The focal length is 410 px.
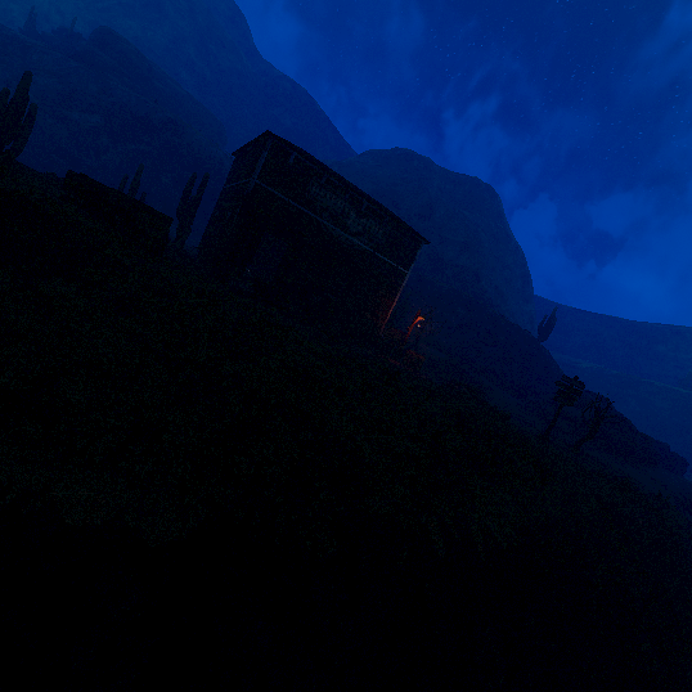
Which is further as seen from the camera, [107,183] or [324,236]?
[107,183]

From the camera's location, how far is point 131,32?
72.9 m

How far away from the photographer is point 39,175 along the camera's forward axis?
19998 millimetres

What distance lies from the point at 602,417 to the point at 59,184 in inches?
1129

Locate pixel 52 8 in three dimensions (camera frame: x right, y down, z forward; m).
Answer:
(-43.04, -49.62, 66.77)

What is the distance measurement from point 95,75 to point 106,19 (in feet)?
116

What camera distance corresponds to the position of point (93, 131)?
42323 millimetres

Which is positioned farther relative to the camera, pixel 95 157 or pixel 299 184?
pixel 95 157

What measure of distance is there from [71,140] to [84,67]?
1212cm

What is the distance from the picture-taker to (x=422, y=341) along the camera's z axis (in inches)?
1529

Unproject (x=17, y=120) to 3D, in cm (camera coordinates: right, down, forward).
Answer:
(-1514, -1040, 2075)

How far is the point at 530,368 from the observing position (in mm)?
39009

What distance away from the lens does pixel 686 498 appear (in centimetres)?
2482

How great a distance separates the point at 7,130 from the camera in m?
20.2

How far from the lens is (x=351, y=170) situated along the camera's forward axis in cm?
6381

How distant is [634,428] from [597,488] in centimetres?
1824

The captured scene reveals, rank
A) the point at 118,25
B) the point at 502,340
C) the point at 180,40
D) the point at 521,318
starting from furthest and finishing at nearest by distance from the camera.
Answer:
the point at 180,40 > the point at 118,25 > the point at 521,318 > the point at 502,340

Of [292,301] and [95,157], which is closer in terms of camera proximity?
[292,301]

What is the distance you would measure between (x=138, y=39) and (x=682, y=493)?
95.2 metres

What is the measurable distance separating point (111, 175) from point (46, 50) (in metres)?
17.7

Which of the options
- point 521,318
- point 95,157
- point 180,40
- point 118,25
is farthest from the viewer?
point 180,40

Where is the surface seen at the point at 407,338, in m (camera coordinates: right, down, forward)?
(3.80, -0.38, 24.79)

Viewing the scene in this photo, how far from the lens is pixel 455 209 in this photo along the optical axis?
58917 millimetres
